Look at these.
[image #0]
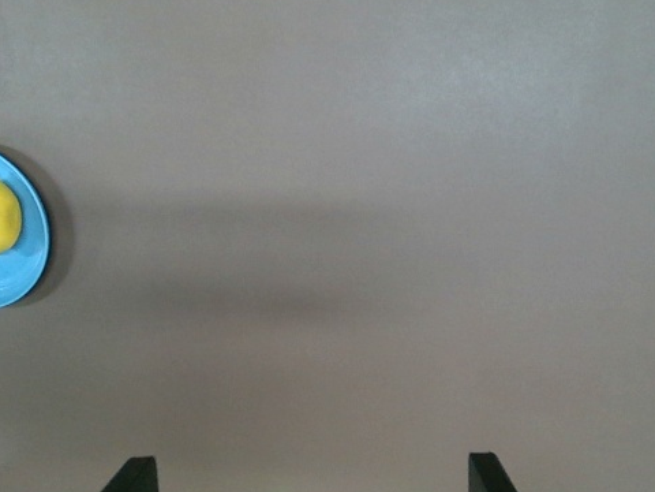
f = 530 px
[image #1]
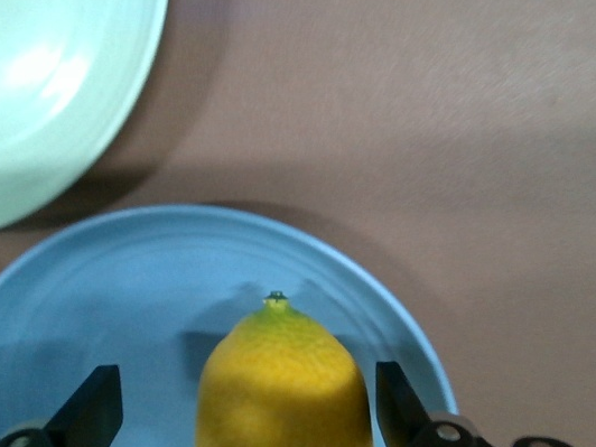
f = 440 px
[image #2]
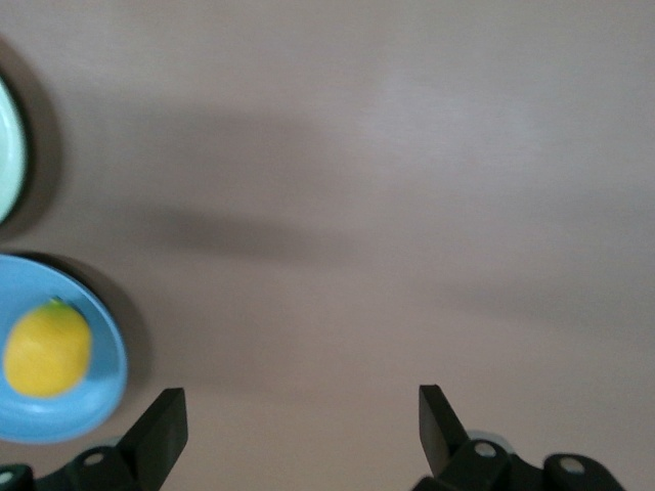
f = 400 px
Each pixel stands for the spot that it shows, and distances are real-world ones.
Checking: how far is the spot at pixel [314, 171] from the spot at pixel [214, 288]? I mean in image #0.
Around 18.2 centimetres.
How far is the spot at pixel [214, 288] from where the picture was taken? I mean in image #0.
I'd estimate 62.5 centimetres.
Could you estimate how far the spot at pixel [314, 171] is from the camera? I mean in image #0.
I'd estimate 58.4 centimetres.
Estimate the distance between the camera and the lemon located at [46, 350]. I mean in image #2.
Close to 33.5 centimetres.
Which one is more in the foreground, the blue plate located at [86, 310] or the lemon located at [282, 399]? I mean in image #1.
The lemon is closer to the camera.
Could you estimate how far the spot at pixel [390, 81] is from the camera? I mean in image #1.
That's 15.9 centimetres.
